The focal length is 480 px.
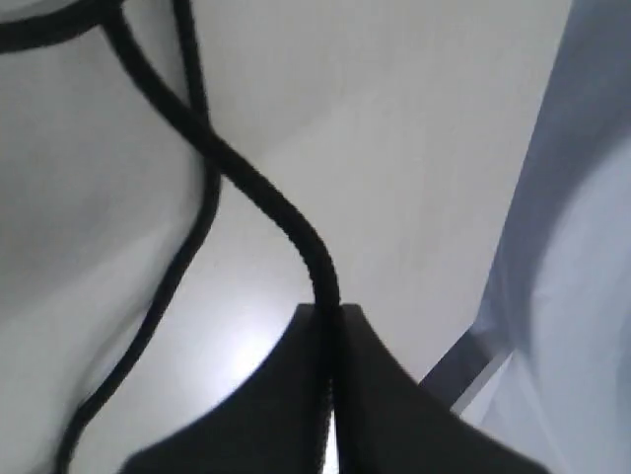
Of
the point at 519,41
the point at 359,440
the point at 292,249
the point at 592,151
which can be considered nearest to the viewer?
the point at 359,440

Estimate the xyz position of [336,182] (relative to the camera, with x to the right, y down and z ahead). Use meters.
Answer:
(0.013, -0.021, 0.291)

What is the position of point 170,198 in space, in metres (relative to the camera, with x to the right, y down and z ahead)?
(-0.061, -0.008, 0.205)

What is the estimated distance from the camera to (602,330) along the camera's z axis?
81.6 cm

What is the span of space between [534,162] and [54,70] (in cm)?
80.8

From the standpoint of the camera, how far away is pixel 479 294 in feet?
2.24

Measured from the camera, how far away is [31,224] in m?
0.17

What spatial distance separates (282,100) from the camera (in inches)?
8.88

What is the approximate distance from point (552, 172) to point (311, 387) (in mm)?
825

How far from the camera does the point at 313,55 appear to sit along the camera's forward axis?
0.743 ft

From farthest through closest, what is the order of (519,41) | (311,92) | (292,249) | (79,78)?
(519,41), (292,249), (311,92), (79,78)

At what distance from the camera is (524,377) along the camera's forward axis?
854 millimetres

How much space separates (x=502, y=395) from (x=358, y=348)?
36.47 inches

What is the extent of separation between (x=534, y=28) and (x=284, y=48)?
0.912 ft

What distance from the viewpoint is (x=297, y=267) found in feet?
1.00

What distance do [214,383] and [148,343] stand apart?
8.0 centimetres

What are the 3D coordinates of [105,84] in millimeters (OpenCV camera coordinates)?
(-69, -44, 163)

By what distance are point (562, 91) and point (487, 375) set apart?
0.47 meters

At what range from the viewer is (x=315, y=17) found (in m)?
0.22

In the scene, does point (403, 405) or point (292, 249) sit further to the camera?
point (292, 249)

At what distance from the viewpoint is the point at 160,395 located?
0.864 ft

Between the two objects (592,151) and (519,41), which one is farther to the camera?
(592,151)
